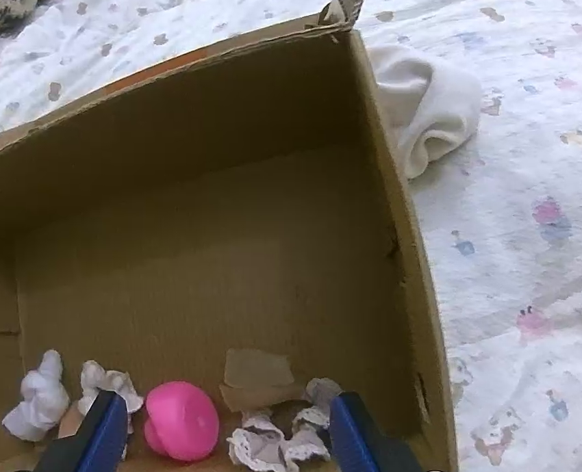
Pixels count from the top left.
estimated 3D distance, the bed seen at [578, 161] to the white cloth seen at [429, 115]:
12.1 centimetres
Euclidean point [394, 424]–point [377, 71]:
22.5 centimetres
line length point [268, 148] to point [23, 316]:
22.4 centimetres
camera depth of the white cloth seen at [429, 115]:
24.7 centimetres
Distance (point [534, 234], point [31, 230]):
36.0 centimetres
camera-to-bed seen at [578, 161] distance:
24.8 centimetres
